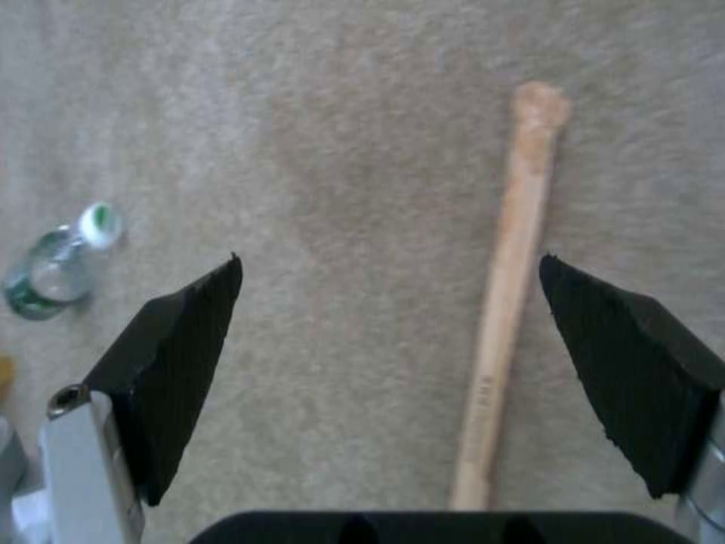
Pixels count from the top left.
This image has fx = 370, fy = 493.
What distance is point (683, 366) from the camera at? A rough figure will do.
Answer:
7 centimeters.
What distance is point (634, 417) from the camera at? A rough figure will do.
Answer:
8 centimeters.
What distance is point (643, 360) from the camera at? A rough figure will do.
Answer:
8 centimeters.
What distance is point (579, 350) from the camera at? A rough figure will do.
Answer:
10 centimeters.
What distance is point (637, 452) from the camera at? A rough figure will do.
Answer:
8 centimeters.
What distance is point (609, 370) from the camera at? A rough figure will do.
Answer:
9 centimeters.
